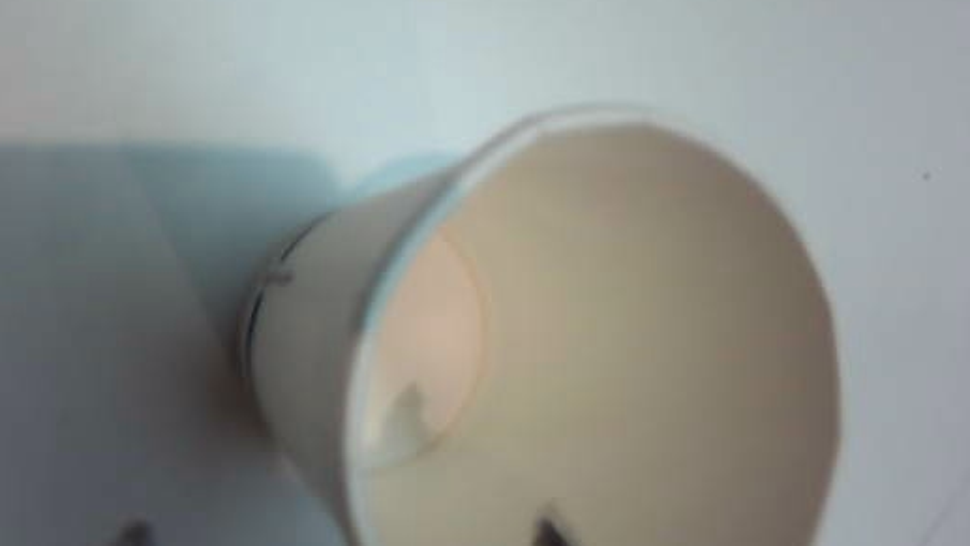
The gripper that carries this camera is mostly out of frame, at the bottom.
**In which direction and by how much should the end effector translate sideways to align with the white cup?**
Right 3.8cm

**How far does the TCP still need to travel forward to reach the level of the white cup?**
4.8cm

